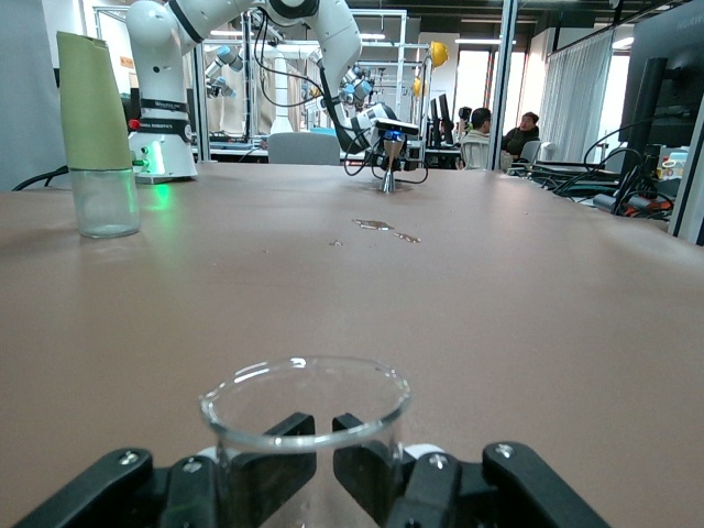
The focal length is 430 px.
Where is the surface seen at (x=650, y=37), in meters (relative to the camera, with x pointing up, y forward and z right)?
(0.590, 1.092, 0.766)

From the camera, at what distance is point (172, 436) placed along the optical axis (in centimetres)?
19.9

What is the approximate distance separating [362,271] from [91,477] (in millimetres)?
356

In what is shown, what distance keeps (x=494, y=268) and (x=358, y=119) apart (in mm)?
765

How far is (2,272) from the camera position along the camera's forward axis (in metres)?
0.403

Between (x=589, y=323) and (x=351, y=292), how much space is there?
19.5 cm

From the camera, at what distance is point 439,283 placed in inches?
16.25

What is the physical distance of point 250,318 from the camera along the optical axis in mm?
324

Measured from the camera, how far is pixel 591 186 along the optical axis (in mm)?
1126

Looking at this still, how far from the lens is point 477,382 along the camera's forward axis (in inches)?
9.86

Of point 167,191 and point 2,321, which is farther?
point 167,191

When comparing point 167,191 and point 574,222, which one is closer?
point 574,222

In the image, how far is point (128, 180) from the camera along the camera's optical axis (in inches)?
21.38

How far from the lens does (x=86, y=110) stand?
484mm

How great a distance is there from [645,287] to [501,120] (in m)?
1.341

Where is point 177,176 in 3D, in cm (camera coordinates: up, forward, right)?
(22.3, 106.2, -44.3)

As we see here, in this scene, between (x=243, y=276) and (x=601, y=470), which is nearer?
(x=601, y=470)

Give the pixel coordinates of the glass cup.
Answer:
(305, 435)
